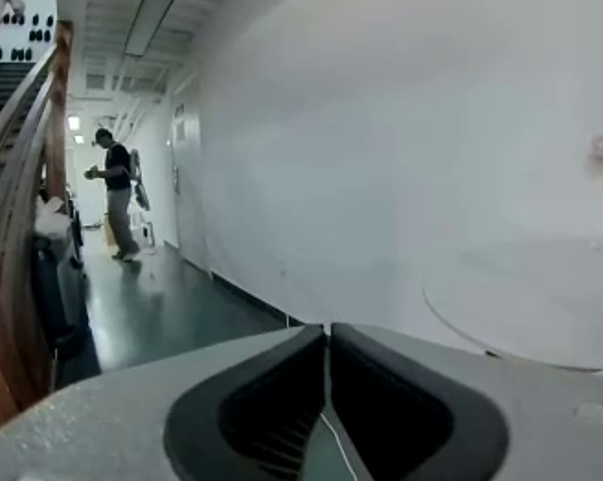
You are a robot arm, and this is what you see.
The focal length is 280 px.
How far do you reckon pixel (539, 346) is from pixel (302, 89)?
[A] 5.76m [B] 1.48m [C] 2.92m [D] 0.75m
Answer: [B]
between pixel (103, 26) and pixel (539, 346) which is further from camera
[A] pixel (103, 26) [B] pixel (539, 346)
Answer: [A]
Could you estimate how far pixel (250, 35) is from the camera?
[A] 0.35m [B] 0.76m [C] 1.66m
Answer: [C]
